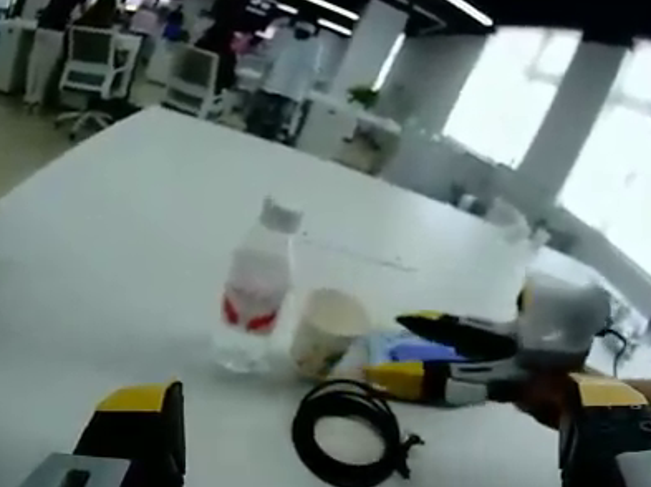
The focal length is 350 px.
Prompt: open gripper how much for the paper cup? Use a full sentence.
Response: The physical width of the paper cup comes out to 2.1 in.

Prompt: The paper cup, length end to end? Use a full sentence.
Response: The span of the paper cup along its longest direction is 3.7 in.

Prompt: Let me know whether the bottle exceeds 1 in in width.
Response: Yes

